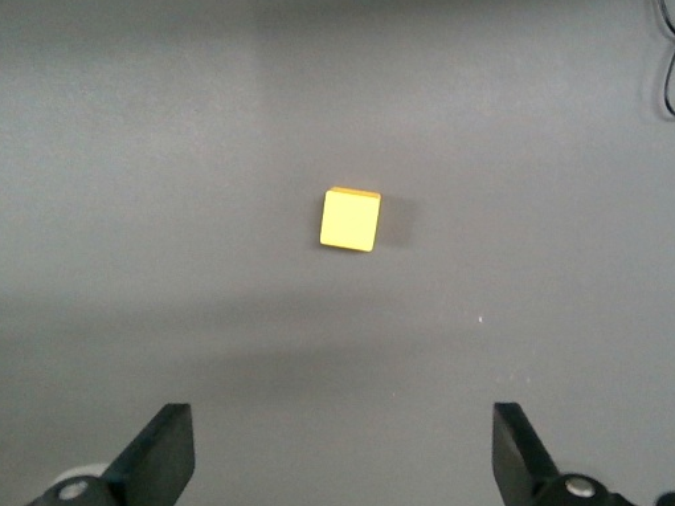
[request] Planning a pinch grasp on the block: how wide is it? Report lengths in centimeters. Digits only.
[reply] 5.4
